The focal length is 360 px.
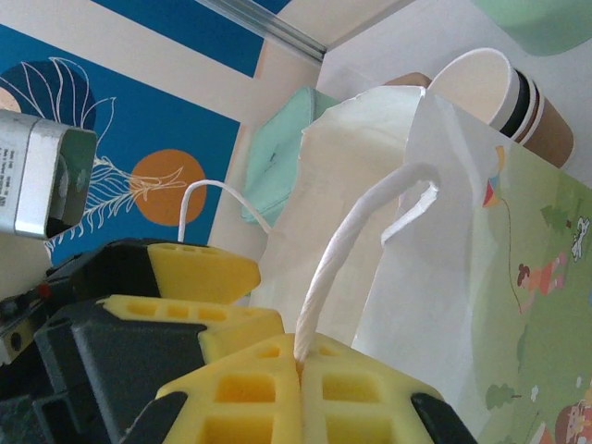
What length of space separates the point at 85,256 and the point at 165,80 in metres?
0.669

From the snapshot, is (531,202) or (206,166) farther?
(206,166)

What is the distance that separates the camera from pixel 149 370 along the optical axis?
0.352ft

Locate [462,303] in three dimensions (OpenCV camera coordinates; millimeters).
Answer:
(75, 37, 163)

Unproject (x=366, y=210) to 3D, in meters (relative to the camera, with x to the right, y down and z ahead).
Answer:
(0.018, -0.003, 0.088)

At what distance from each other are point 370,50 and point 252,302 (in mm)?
606

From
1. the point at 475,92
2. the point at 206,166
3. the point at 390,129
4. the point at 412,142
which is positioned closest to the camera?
the point at 412,142

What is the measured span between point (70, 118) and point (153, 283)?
624 millimetres

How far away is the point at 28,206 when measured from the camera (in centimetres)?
12.7

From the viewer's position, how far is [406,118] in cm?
18.8

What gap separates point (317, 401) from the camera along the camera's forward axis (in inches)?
2.41

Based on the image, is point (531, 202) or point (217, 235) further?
point (217, 235)

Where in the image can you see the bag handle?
(356, 232)

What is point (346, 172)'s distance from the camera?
25.3cm

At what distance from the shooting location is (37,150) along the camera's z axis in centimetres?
12.5

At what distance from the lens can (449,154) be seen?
156 millimetres

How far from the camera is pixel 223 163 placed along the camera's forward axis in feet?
2.683

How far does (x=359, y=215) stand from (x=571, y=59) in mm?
415
